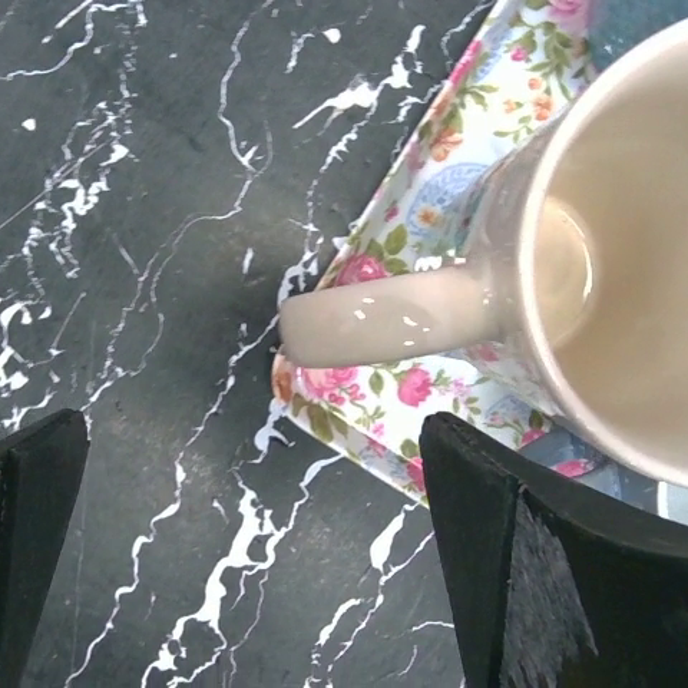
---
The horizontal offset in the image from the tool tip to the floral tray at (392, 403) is 5.4 cm right.
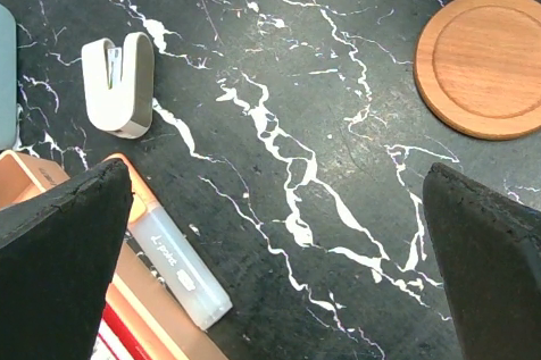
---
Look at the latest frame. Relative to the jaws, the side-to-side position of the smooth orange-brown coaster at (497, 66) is 12.5 cm right.
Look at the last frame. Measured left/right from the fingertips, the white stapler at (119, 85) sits 9.7 cm left.
